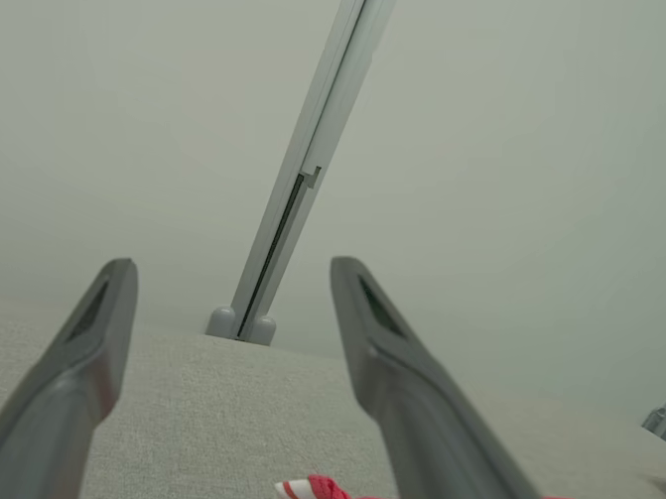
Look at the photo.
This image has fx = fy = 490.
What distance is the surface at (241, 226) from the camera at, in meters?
Roughly 0.726 meters
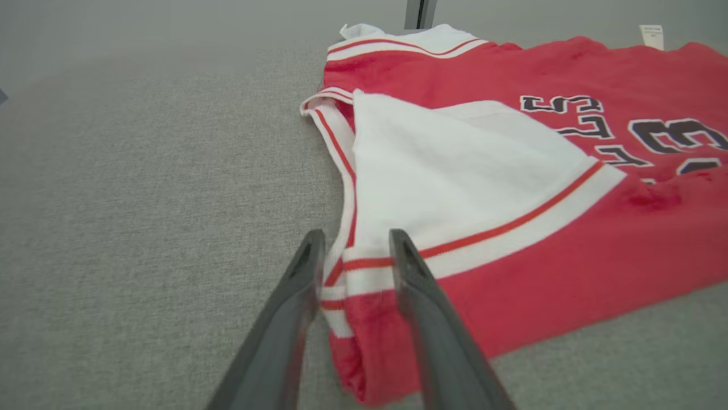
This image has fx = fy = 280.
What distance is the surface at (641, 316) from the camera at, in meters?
Roughly 0.124 meters
